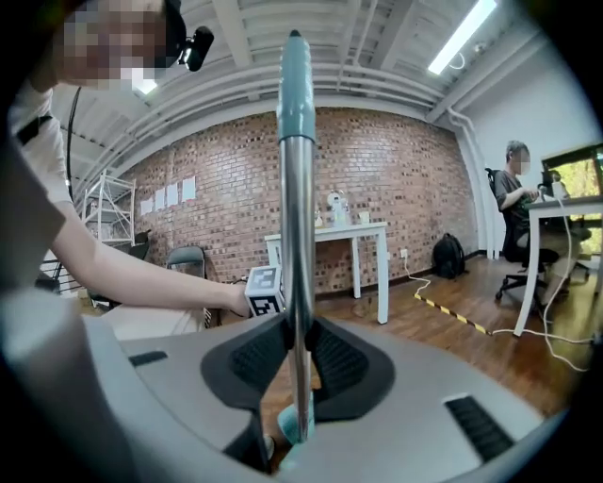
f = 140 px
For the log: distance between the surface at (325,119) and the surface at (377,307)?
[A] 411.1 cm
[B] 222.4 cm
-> B
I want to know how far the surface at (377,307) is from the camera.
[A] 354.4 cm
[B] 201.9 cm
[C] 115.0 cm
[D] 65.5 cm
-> C
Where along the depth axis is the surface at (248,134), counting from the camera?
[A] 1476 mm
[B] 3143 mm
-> A
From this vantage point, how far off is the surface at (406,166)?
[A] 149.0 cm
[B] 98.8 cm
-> A
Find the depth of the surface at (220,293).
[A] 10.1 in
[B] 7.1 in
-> A
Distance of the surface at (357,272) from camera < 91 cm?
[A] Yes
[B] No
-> B
